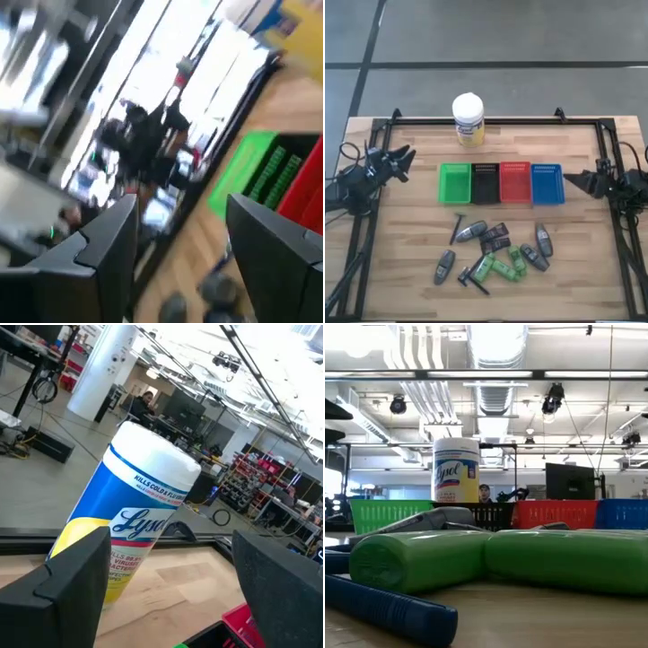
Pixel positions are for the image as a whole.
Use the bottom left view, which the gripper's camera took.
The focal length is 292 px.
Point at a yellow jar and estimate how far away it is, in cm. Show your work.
Location: (135, 517)
Edge pixels: (84, 490), (159, 535)
Apparent size = √((159 − 84)² + (535 − 490)²) = 87 px
Actual size ≈ 9.6 cm
Depth = focal length × actual size / apparent size = 292 × 9.6 / 87 = 32.2 cm
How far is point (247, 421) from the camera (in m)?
5.019
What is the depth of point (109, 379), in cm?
433.6
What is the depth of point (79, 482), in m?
2.534
